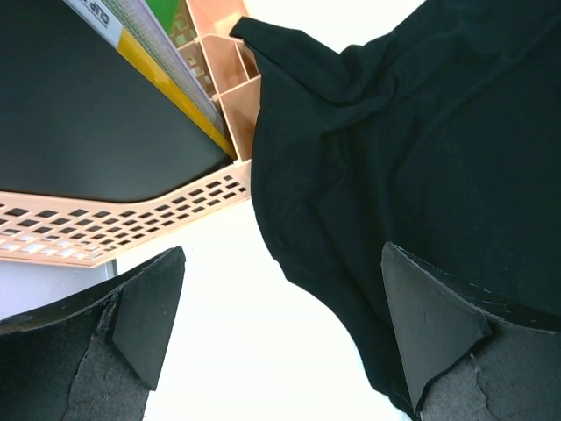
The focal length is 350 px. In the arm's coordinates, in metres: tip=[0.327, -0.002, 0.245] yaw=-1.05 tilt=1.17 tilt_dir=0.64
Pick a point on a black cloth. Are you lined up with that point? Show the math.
Black cloth: pixel (414, 139)
Where the gripper would land if lowered vertically: (341, 286)
Error right in the picture ≈ 0.086 m
Error up in the picture ≈ 0.157 m
Picture right, in the arm's axes = (cos(yaw), sin(yaw)) = (cos(-1.05), sin(-1.05)) = (0.498, -0.867)
Picture up, in the arm's axes = (-sin(yaw), cos(yaw)) = (0.867, 0.498)
Move = error right · picture right + error up · picture up = 0.086 · (0.498, -0.867) + 0.157 · (0.867, 0.498) = (0.179, 0.004) m
Target = tip + move = (0.327, -0.002) + (0.179, 0.004) = (0.506, 0.002) m
Distance to move = √(0.179² + 0.004²) = 0.179 m
Lined up (within 0.02 m)? 0.179 ≥ 0.02, so no
